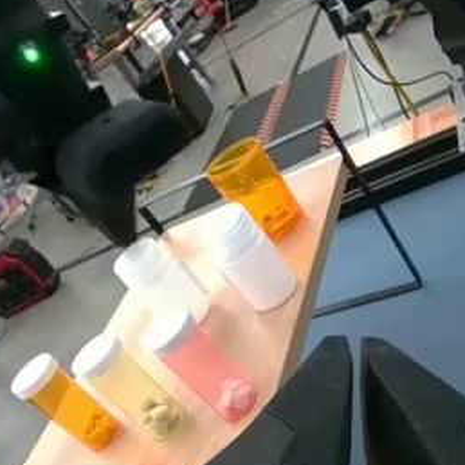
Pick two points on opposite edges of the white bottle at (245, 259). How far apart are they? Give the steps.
Real span: about 3.2 cm
Edges: (226, 275), (269, 240)
Apparent span = sqrt((269 - 226)^2 + (275 - 240)^2) = 55 px
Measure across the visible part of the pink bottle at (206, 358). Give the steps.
Real span: about 2.3 cm
Edges: (185, 382), (218, 346)
Apparent span = sqrt((218 - 185)^2 + (382 - 346)^2) = 49 px
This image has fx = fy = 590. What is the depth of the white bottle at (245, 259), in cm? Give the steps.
Distance = focal length * real span / apparent span = 590 * 3.2 / 55 = 34.3 cm
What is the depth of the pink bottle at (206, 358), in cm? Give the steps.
Distance = focal length * real span / apparent span = 590 * 2.3 / 49 = 27.7 cm
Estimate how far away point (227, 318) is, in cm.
37.0
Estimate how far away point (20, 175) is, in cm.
33.9
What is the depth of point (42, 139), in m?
0.309
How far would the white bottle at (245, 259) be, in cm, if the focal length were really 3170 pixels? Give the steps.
Distance = focal length * real span / apparent span = 3170 * 3.2 / 55 = 184.4 cm
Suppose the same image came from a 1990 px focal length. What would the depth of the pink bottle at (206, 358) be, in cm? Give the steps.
Distance = focal length * real span / apparent span = 1990 * 2.3 / 49 = 93.4 cm
